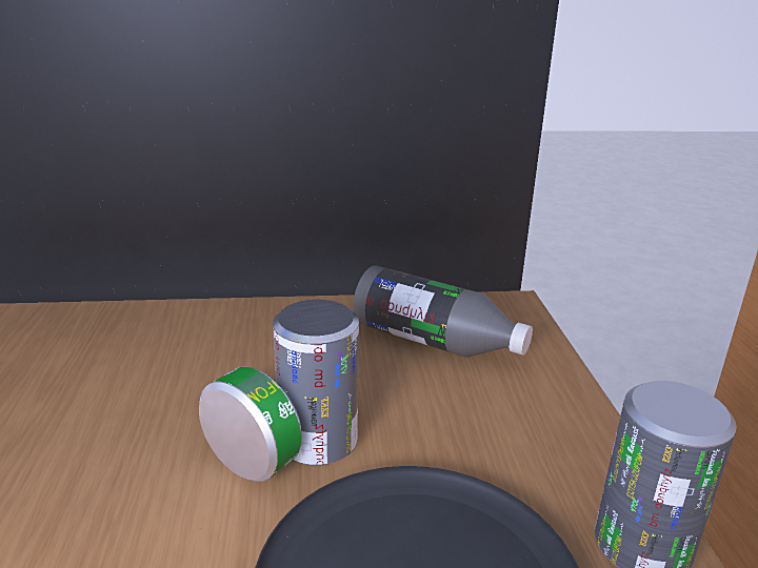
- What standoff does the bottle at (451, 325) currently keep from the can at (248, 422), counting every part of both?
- 199 mm
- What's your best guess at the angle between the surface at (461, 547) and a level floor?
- 0°
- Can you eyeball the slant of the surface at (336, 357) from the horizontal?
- 90°
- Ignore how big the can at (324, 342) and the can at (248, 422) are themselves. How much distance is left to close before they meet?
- 4 mm
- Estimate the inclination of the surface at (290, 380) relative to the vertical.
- 0°
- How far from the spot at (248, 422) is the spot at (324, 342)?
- 81 mm
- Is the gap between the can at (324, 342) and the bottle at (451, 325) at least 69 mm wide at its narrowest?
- yes
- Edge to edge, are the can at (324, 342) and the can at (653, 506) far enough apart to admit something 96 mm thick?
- yes
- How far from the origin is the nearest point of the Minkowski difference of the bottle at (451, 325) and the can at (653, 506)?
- 185 mm
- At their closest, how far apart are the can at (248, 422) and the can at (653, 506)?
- 221 mm
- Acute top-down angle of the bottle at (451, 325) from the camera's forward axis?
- 61°
